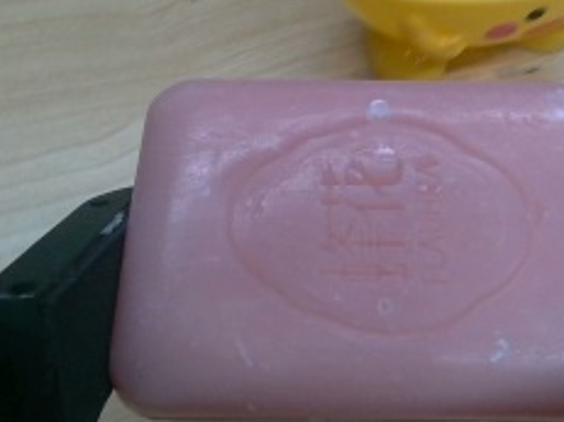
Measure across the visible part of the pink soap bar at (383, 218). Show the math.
Physical size ~ 4.9 cm
Opposite edges: (382, 417), (385, 83)
Apparent size = sqrt((385 - 382)**2 + (417 - 83)**2) = 334 px
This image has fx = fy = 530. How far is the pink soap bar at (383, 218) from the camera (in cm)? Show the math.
Distance from the camera = focal length * physical size / apparent size = 530 * 4.9 / 334 = 7.8 cm
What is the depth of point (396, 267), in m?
0.074
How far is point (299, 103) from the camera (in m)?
0.082
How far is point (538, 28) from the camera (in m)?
0.163
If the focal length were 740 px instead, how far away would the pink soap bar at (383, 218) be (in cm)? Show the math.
Distance from the camera = focal length * physical size / apparent size = 740 * 4.9 / 334 = 10.9 cm
